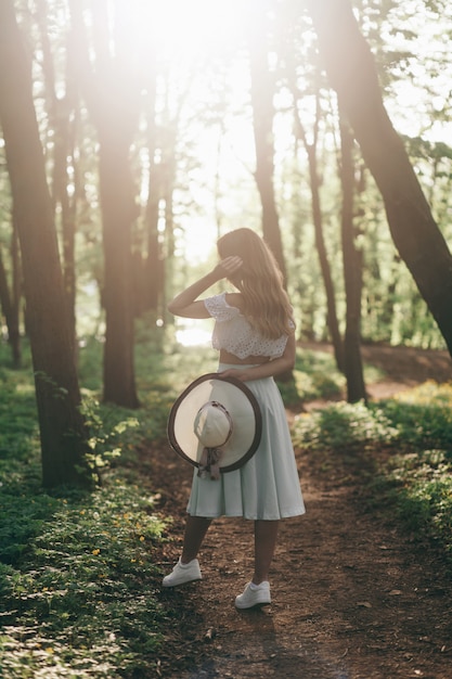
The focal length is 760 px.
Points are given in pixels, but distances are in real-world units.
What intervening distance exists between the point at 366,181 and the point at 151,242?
8.61 metres

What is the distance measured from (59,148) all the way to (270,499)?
13.9 meters

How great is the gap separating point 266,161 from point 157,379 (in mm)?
6241

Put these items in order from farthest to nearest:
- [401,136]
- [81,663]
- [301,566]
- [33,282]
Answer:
[401,136] > [33,282] > [301,566] > [81,663]

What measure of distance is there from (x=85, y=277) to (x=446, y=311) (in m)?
31.0

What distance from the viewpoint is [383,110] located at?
741cm

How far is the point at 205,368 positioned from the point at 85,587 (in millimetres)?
17507

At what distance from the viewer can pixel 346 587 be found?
5684 millimetres

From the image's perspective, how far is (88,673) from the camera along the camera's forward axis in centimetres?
387

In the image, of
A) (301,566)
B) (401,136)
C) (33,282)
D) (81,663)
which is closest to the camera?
(81,663)

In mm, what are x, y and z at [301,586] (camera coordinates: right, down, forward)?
(578, 1879, 5762)

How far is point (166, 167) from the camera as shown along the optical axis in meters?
25.9

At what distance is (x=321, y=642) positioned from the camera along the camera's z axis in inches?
183

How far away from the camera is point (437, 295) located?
296 inches

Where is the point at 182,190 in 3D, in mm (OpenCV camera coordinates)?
(-1527, -5250, 26641)

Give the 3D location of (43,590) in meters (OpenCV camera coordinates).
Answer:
(-1.14, 1.57, 4.73)

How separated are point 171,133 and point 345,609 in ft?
64.2

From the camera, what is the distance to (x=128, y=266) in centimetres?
1411

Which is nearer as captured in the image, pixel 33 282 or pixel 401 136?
pixel 33 282

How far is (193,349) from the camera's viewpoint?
27.9 metres

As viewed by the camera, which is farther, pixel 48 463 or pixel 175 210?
pixel 175 210

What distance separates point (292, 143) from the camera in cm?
2152
